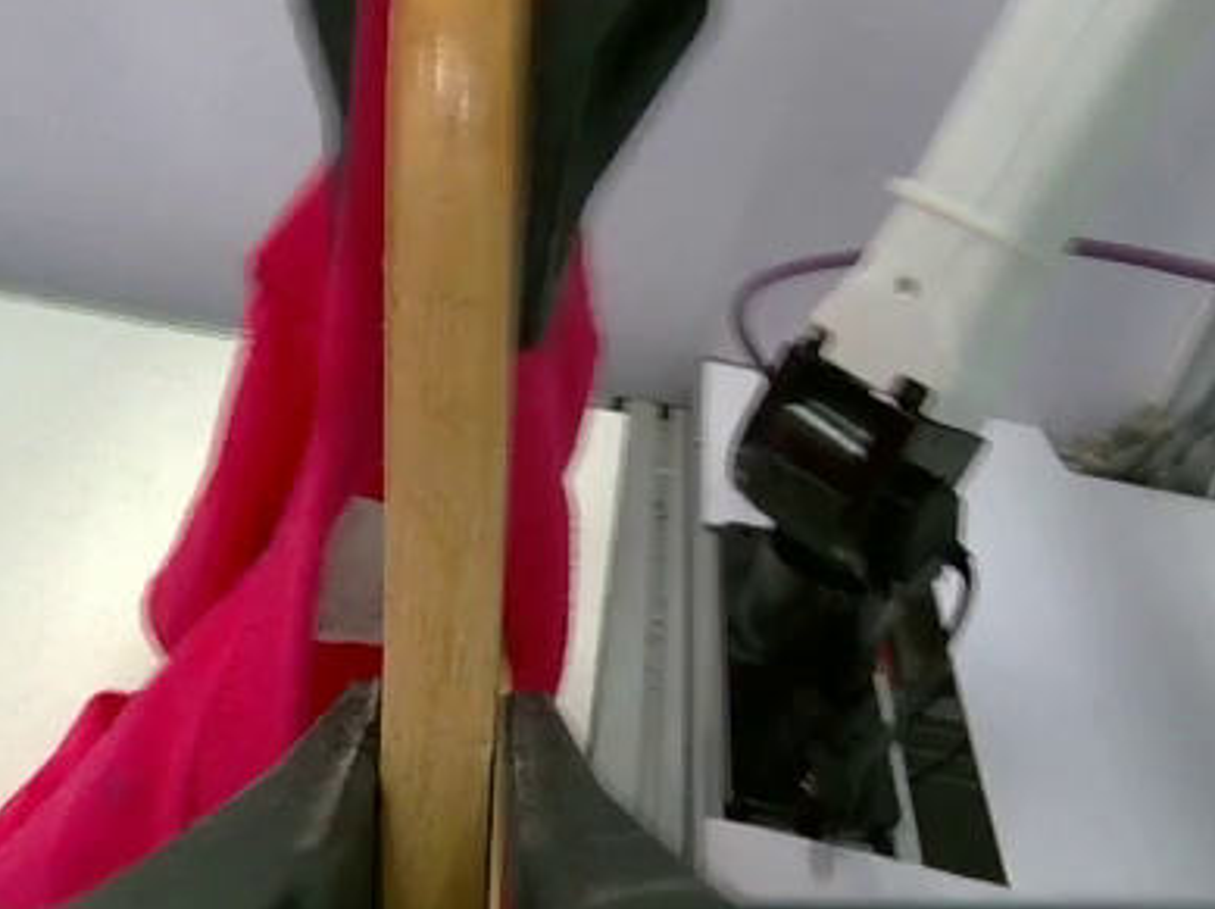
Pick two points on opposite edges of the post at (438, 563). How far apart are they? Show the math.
True size ≈ 1.1 cm
Edge pixels: (386, 562), (501, 566)
Size in the image = √((501 - 386)² + (566 - 562)²) = 115 px
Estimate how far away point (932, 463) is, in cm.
45.4
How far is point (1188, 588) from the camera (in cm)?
67.0
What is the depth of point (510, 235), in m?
0.112
